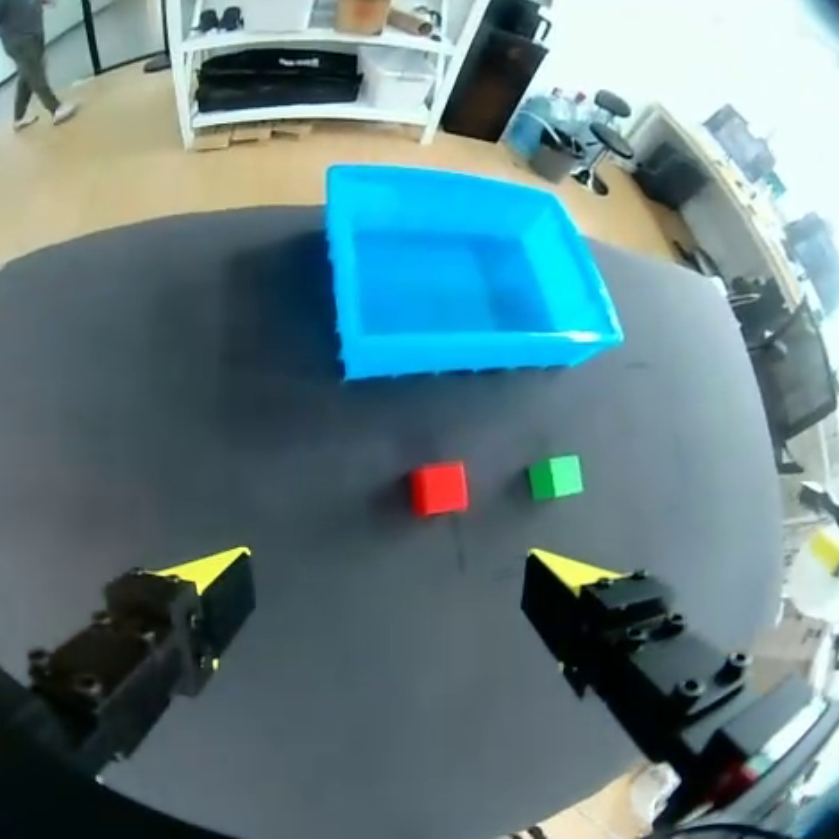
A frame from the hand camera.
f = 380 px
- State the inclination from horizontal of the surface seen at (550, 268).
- 85°
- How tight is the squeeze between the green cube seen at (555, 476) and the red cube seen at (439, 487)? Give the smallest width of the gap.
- 0.07 m
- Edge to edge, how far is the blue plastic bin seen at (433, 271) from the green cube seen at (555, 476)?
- 0.07 m
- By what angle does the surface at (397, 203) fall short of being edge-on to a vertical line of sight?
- 7°
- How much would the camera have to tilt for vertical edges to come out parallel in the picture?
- 67°
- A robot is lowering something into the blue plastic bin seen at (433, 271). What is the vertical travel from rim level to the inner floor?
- 0.07 m
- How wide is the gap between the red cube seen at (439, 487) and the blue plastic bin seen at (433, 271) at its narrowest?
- 0.07 m
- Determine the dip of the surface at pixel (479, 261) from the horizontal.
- 2°
